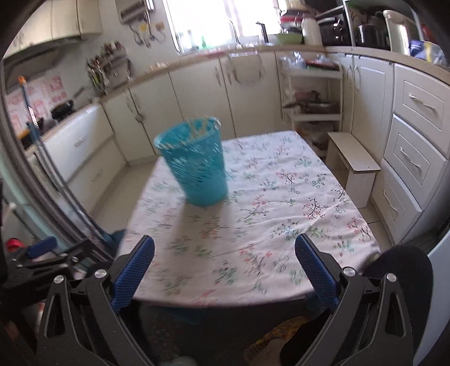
To grasp the bin near x=195, y=162, what opening width is needed?
4.2 in
Actual length of the bin near x=195, y=162, please.
7.8 in
